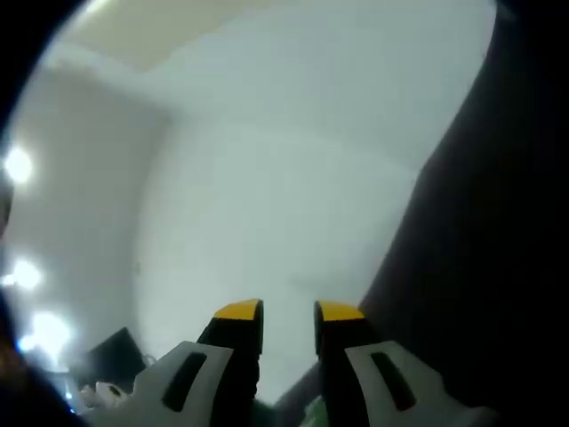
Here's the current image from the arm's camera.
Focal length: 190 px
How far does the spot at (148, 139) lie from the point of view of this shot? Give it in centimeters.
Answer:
102.8
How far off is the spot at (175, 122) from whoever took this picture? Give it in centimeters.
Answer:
105.5
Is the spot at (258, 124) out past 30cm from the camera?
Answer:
Yep
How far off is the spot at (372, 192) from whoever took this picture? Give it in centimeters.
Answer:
55.8
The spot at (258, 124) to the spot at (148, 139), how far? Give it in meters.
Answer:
0.974
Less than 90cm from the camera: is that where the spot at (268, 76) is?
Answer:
Yep
